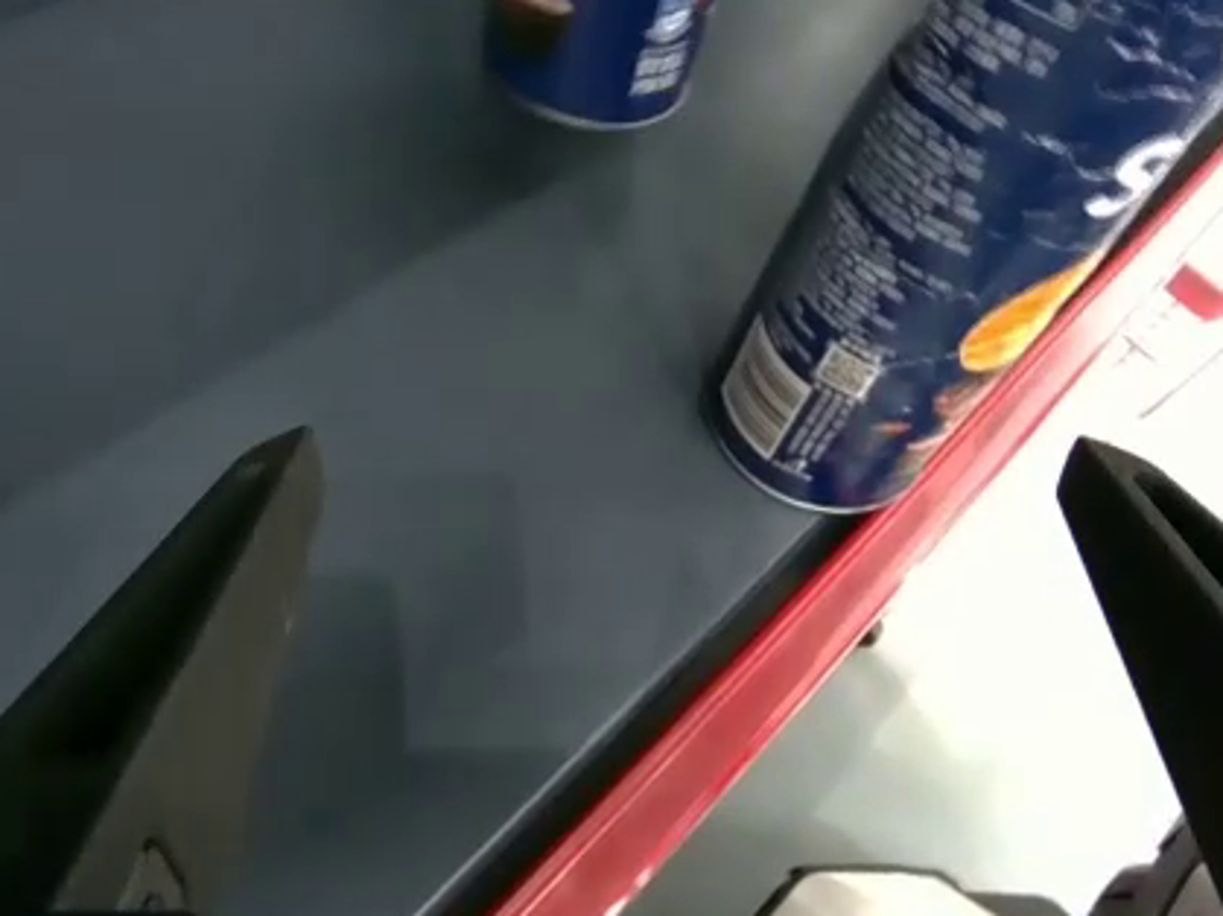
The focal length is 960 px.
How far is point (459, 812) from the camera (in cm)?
20.4
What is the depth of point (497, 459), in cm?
24.8
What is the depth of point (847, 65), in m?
0.351
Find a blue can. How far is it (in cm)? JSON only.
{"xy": [591, 27], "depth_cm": 26.4}
